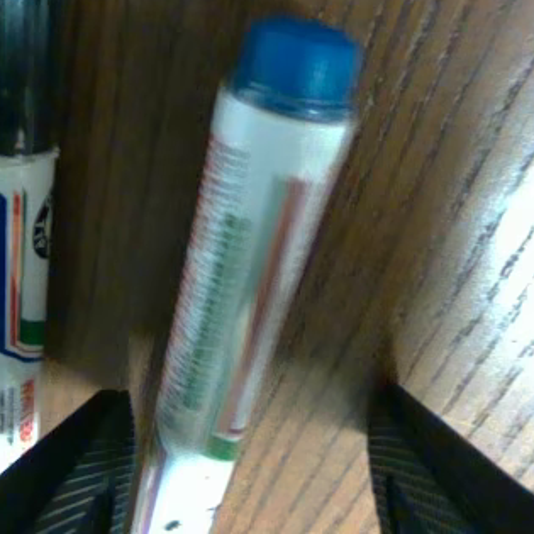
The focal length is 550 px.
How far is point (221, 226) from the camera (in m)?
0.068
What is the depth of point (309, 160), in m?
0.064
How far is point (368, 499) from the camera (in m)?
0.106
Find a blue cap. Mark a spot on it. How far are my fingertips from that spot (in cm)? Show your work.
Where the fingertips would meet: at (244, 428), depth ≈ 9.5 cm
Blue cap: at (297, 68), depth ≈ 6.1 cm
Ahead = object depth - fingertip depth = 6.1 - 9.5 = -3.4 cm
Right of the fingertips ≈ 0.6 cm
Down from the fingertips ≈ -5.2 cm
Straight-line distance = √(ahead² + right² + down²) = √((-3.4)² + 0.6² + (-5.2)²) = 6.2 cm
